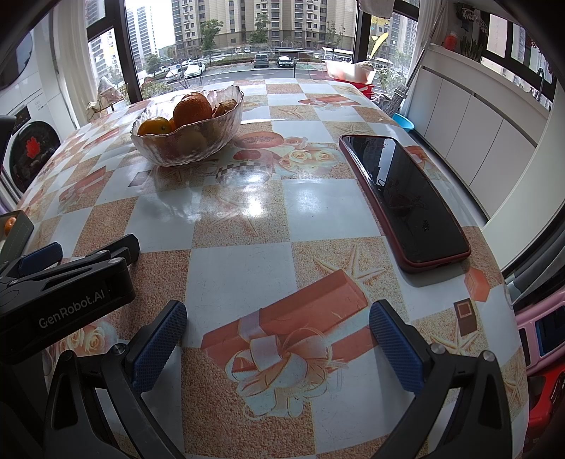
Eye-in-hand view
| the spot at pixel (313, 220) depth value | 15.0cm. |
| the spot at pixel (382, 248) depth value | 13.6cm. |
| the spot at pixel (396, 131) depth value | 24.0cm. |
| the spot at pixel (274, 129) depth value | 23.2cm. |
| the spot at pixel (287, 282) depth value | 12.4cm. |
| the spot at pixel (161, 273) depth value | 12.6cm. |
